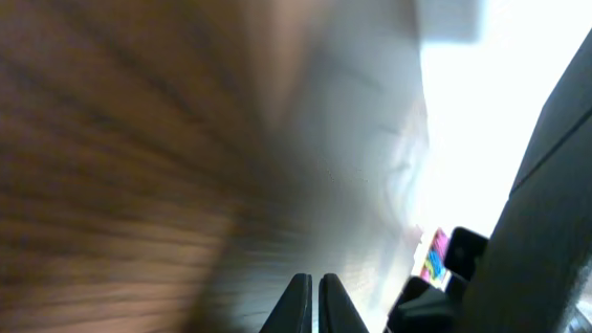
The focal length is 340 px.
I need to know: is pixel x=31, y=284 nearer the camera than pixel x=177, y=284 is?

Yes

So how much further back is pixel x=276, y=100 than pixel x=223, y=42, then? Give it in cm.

Around 3.2 cm

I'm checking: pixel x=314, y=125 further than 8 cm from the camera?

Yes

